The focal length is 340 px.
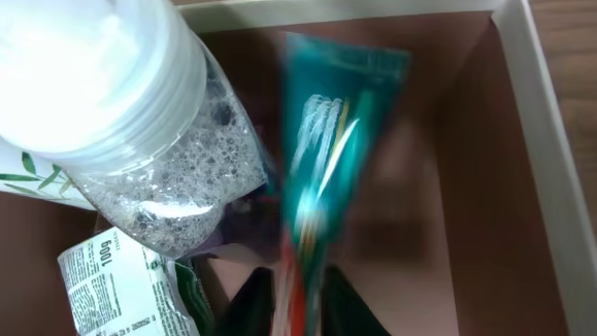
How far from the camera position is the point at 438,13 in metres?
0.107

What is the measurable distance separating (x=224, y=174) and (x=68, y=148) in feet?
0.103

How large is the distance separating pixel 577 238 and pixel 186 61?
9.4cm

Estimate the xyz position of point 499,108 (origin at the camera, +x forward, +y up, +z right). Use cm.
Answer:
(10.5, 1.8, 6.2)

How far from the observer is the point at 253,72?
0.138 metres

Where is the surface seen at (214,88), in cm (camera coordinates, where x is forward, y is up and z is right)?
(7.7, 1.9, -1.9)

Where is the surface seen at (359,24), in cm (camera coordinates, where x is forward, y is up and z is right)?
(11.2, 4.8, 2.0)

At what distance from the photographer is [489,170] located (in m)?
0.115

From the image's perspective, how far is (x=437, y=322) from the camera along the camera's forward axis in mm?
151

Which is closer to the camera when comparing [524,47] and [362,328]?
[362,328]

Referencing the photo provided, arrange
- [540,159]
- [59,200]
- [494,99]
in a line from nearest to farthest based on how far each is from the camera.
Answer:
[540,159]
[494,99]
[59,200]

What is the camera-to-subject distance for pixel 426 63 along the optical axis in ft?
0.430

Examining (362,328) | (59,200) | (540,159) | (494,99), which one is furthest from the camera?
(59,200)

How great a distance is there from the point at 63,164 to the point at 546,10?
0.244 m

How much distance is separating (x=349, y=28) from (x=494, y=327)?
0.373ft

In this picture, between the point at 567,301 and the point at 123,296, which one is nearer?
the point at 567,301

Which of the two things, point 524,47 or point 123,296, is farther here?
point 123,296

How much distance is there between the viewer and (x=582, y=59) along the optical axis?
0.596 ft

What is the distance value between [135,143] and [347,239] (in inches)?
4.85

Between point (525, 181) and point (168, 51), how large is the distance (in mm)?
96

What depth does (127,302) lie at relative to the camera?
13.7 centimetres

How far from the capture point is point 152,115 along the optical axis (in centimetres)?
6.3

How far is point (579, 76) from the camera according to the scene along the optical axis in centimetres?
17.9
